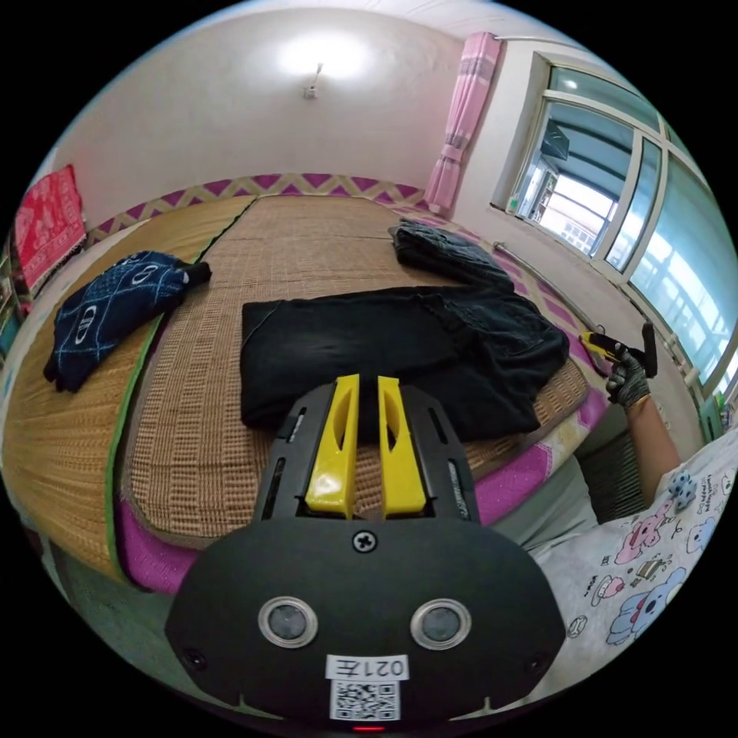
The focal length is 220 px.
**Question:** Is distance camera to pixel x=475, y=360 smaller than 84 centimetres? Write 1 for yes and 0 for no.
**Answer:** 1

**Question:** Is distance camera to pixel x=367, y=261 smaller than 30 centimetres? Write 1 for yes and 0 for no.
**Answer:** 0

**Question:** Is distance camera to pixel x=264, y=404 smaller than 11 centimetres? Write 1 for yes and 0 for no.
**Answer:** 0

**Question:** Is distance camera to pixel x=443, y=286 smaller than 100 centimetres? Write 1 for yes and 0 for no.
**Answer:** 1

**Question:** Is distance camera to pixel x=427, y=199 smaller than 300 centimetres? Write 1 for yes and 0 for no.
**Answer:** 1

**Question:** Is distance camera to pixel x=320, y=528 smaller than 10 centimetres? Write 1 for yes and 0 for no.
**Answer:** 1

